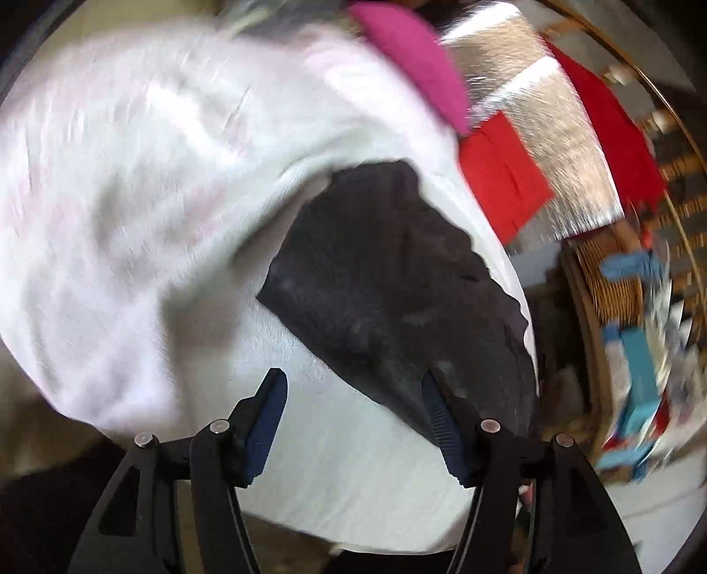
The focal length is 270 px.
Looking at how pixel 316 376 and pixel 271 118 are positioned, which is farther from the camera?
pixel 271 118

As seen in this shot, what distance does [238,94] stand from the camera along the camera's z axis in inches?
7.93

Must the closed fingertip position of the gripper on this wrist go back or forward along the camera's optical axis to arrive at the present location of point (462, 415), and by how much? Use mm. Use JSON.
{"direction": "back", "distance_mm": 53}

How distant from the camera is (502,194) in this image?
761 millimetres

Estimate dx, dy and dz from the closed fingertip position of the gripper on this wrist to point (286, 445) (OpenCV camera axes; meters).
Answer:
(-0.040, 0.053, 0.016)

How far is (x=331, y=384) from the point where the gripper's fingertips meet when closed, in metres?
0.06

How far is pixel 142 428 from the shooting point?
3.76 inches

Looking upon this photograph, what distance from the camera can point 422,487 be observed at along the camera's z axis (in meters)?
0.22

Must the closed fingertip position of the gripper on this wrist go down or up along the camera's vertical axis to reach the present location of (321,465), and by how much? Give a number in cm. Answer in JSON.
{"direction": "down", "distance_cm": 7.5}

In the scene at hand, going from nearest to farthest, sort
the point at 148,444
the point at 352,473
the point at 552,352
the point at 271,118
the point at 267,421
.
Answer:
the point at 148,444
the point at 267,421
the point at 352,473
the point at 271,118
the point at 552,352

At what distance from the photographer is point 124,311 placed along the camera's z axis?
103 millimetres

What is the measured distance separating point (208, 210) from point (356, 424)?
178mm

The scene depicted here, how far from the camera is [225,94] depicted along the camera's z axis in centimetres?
19.0

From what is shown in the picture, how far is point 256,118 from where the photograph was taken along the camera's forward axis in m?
0.20

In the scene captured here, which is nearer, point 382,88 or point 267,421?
point 267,421

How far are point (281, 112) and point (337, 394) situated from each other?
27.7cm

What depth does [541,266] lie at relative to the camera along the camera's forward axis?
1.05m

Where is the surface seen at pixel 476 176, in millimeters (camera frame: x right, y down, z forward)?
(391, -396, 722)

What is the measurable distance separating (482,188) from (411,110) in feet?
1.32

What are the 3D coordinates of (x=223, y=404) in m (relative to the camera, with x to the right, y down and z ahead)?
(-0.070, 0.056, 0.129)

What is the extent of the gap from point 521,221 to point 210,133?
98.6 centimetres

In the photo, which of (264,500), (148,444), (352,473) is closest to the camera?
(148,444)

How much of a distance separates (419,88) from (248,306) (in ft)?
1.99

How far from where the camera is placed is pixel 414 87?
44.9 cm

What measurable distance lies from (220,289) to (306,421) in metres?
0.10

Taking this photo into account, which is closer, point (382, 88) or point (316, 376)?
point (316, 376)

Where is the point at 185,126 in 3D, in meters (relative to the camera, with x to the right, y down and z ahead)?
(-0.134, -0.142, 0.153)
